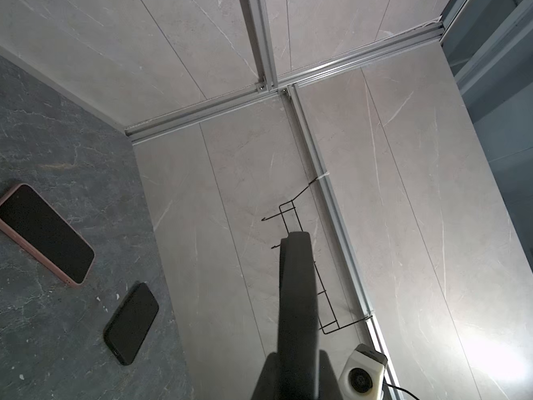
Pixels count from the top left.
If you faced the camera, which of your ears, left or right, would be farther from the black phone at (130,324)?
=> Left.
Which vertical edge of the picture, right or left, is nearest to the pink-cased phone at (40,233)?
=> Left.
Cropping away the half of the image without the black phone at (130,324), which half would be kept, left or right?
=> Left.
If this photo were printed and then turned round through a full circle, which side would the pink-cased phone at (40,233) be on, left or right?
=> Left.
